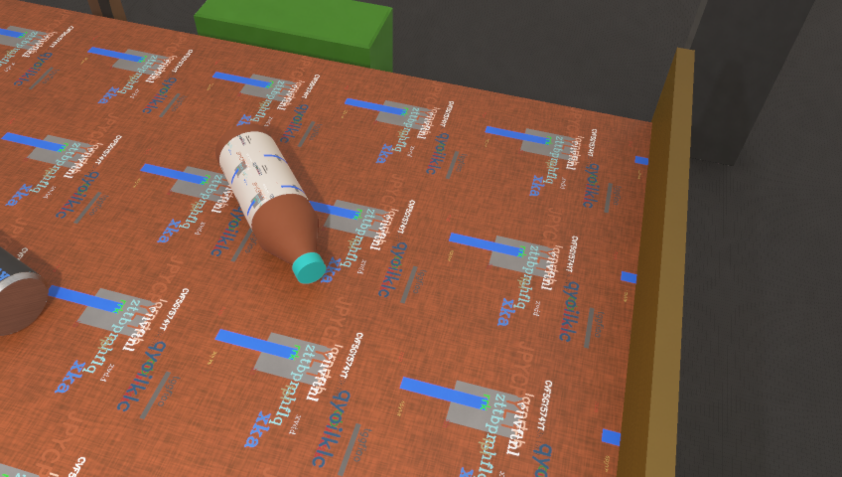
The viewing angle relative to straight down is 40 deg.
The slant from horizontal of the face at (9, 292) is 90 deg.
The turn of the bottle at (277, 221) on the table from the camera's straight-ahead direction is 30 deg.
